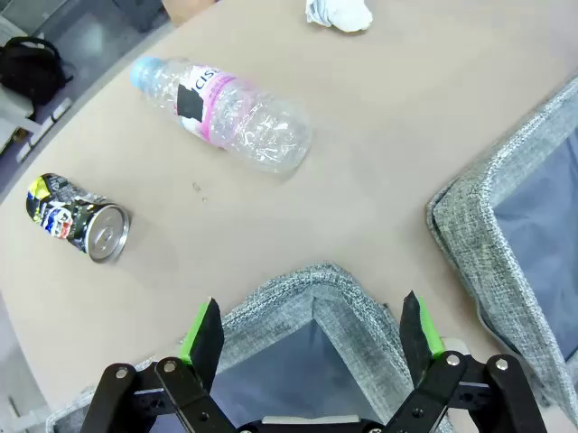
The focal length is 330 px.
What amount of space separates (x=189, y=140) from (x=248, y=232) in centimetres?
9.7

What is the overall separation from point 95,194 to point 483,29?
0.407m

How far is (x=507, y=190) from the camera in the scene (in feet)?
0.698

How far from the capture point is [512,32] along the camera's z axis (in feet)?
0.755

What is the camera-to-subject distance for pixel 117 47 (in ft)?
4.510

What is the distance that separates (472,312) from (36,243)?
0.433 m

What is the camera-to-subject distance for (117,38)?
1.385m

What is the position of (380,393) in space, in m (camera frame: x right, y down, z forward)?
(0.065, 0.127, 0.213)

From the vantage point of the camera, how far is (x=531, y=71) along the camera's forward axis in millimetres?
224

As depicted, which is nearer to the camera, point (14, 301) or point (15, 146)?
point (14, 301)

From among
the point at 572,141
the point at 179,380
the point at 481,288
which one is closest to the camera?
the point at 179,380

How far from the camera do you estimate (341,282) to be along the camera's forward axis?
160mm

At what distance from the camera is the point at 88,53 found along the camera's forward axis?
1.409m

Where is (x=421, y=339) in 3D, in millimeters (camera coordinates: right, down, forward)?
(46, 42, 106)

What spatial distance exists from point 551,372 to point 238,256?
23.2cm

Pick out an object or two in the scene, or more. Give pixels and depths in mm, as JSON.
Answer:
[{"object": "grey floor", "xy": [98, 36], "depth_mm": 1413}, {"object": "black bag", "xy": [32, 68], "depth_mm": 1162}, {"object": "crushed dark can", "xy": [76, 220], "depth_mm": 231}, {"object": "bottle", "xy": [235, 117], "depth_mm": 214}]

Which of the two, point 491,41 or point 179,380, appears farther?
point 491,41

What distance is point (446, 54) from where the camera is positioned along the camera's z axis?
23.9 centimetres
